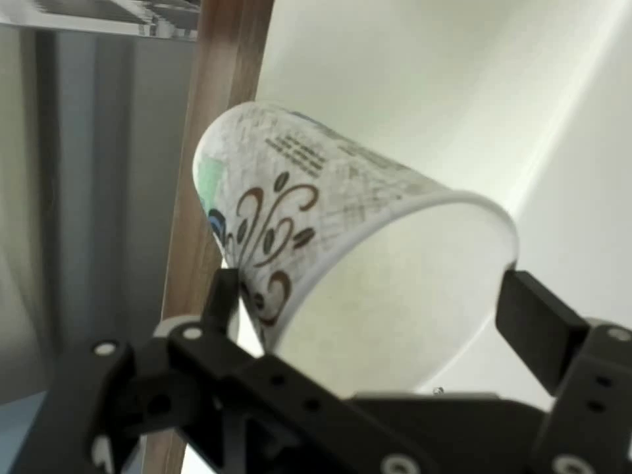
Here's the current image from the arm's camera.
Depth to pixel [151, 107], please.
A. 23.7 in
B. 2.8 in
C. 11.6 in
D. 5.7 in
A.
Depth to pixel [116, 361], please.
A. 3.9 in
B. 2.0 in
A.
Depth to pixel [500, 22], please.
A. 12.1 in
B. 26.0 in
A.
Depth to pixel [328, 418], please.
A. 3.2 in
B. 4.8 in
A.
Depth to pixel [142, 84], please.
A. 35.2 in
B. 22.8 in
B.
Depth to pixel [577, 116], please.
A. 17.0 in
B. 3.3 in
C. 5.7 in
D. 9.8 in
A.
